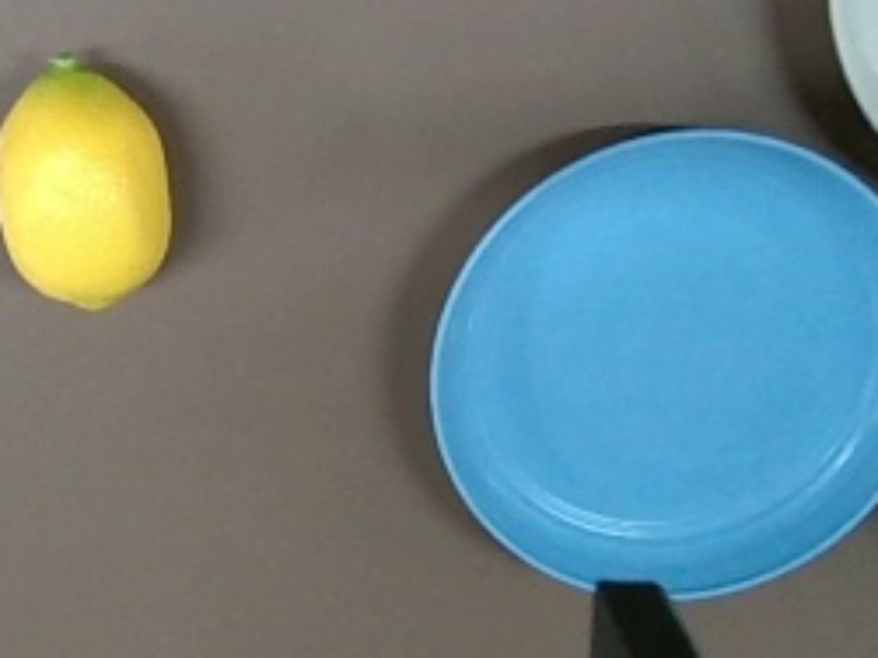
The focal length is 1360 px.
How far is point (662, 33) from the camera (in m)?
0.52
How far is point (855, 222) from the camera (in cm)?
51.8
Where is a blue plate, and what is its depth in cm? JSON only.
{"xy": [683, 355], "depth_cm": 54.5}
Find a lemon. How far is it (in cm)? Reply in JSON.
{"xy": [78, 145], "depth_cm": 46.9}
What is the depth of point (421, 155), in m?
0.53
